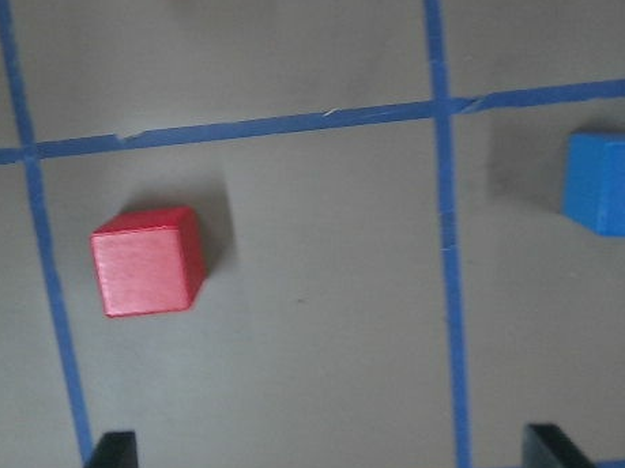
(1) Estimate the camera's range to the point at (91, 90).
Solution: 36.0cm
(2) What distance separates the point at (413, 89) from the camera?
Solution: 36.0cm
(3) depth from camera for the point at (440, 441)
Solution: 41.5cm
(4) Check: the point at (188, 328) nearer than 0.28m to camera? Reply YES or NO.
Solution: NO
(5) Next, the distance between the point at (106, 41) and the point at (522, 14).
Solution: 23.5cm
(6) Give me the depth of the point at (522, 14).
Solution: 35.1cm
